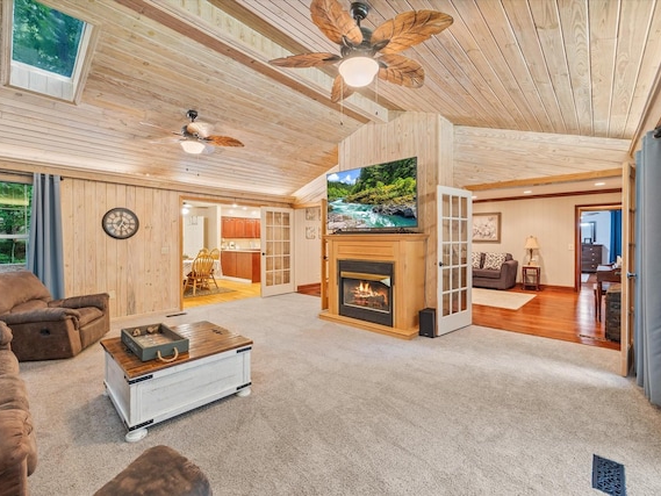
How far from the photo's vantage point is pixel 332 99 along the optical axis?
2.85 metres

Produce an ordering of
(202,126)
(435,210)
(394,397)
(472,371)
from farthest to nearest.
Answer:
(435,210) > (202,126) > (472,371) > (394,397)

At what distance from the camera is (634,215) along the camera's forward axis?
110 inches

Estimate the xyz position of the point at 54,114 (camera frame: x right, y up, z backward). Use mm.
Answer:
(-3038, 1467, -3506)

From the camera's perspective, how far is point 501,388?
2.60m

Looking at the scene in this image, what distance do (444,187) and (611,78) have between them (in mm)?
1888

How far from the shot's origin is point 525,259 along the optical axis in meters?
7.59

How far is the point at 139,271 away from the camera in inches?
199

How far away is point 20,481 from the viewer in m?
1.20

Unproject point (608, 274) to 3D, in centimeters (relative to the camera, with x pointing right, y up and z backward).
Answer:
(409, -39, -475)

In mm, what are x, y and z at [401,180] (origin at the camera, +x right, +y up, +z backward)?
(914, 870, -4150)

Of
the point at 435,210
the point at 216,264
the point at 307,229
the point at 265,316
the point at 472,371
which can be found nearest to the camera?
the point at 472,371

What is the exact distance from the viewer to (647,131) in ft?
7.63

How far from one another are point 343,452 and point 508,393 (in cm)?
149

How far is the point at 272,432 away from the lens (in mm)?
2000

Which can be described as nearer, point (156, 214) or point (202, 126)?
point (202, 126)

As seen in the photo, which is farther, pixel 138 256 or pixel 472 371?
pixel 138 256

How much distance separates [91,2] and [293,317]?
4074 millimetres

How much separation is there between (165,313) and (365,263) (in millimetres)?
3439

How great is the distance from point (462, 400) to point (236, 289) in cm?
626

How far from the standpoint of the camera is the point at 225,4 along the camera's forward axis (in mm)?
2495

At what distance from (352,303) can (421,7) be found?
3475mm

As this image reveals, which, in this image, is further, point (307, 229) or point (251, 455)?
point (307, 229)
